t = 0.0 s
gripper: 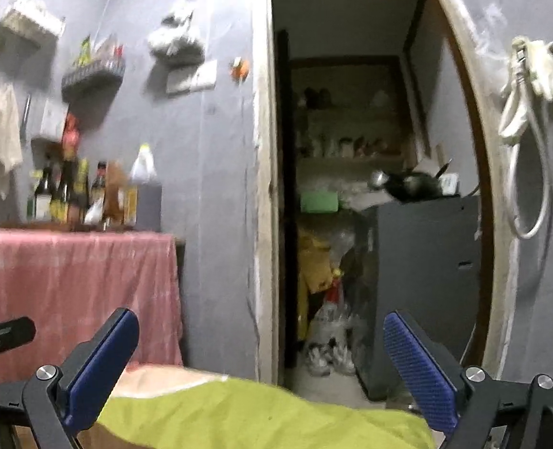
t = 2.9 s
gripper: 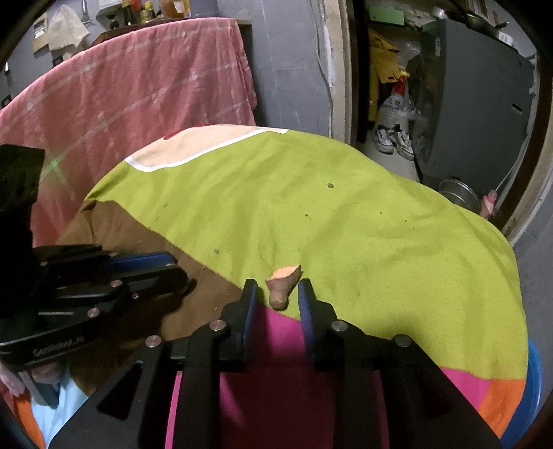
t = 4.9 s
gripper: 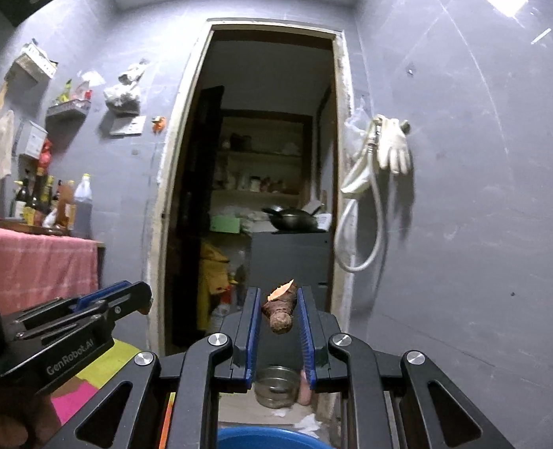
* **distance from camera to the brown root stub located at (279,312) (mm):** 109
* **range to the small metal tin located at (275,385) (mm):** 957
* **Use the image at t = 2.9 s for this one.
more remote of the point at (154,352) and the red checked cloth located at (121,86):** red checked cloth located at (121,86)
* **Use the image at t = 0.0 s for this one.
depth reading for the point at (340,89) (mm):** 2032
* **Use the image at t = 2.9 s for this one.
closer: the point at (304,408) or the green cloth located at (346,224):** point at (304,408)
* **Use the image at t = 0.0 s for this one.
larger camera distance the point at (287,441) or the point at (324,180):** point at (324,180)
